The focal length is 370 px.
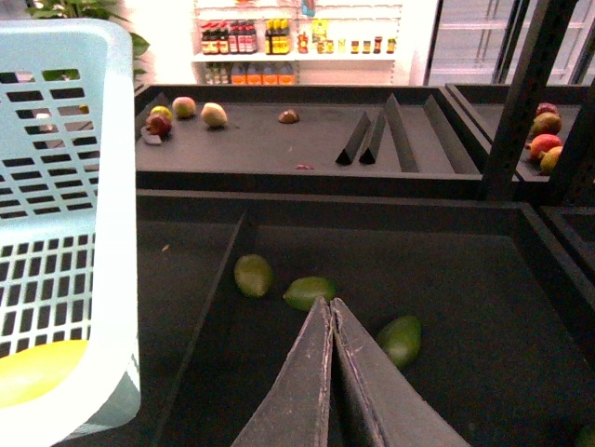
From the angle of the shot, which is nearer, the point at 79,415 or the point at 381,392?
the point at 381,392

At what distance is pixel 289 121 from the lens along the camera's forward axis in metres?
1.336

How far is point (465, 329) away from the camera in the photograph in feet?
1.953

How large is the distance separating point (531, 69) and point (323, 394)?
2.473ft

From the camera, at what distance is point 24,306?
328 mm

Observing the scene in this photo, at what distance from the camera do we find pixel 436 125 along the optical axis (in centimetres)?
123.7

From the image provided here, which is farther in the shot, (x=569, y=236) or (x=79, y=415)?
(x=569, y=236)

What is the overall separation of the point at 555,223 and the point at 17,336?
85.8 cm

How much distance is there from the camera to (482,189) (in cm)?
80.1

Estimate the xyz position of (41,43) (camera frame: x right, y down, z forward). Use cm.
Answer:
(-18.6, -13.4, 26.6)

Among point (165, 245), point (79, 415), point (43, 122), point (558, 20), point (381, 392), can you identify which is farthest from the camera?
point (165, 245)

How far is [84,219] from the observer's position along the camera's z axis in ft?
1.243

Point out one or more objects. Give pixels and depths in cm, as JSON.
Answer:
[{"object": "teal wall", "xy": [103, 232], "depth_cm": 17.0}, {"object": "dark bin floor", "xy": [445, 280], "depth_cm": 68.8}]

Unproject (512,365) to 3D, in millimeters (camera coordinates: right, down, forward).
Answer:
(318, 204, 543)

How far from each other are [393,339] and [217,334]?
26.4 centimetres

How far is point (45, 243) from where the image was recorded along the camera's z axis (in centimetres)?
37.2

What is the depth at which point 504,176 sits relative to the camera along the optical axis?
0.757 m

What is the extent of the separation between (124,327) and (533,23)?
2.480 ft
